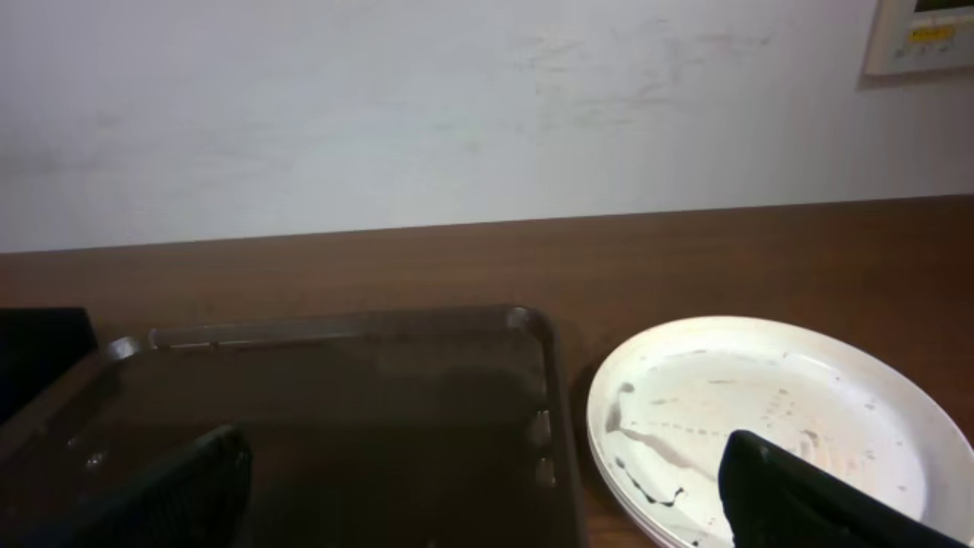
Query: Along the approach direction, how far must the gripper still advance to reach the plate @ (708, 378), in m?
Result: 0.200 meters
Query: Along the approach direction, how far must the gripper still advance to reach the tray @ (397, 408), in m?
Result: 0.206 meters
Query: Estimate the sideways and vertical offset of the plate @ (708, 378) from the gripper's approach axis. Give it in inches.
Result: Right 5.9 inches / down 5.1 inches
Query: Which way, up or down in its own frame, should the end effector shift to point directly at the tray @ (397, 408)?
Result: Down
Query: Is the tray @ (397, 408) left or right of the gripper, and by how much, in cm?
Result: Left 6.1 centimeters
